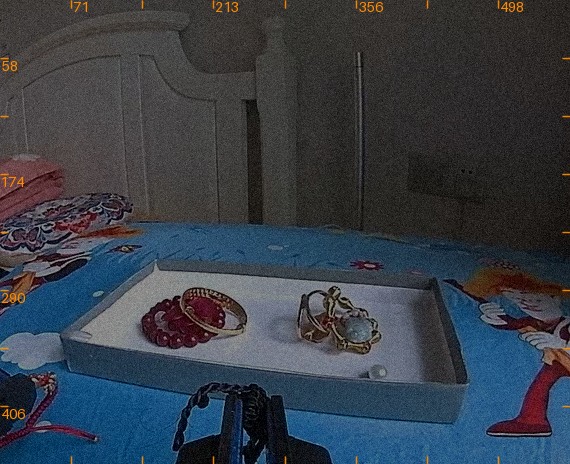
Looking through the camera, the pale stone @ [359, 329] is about 308 mm away.
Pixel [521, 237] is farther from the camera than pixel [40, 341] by 494 mm.
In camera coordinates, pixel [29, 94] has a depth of 1282 mm.
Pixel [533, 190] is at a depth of 790 mm.
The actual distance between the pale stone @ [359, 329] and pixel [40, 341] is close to 286 mm.
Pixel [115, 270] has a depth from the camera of 487 mm.
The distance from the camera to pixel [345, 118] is 932 mm.
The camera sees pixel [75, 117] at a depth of 1212 mm.
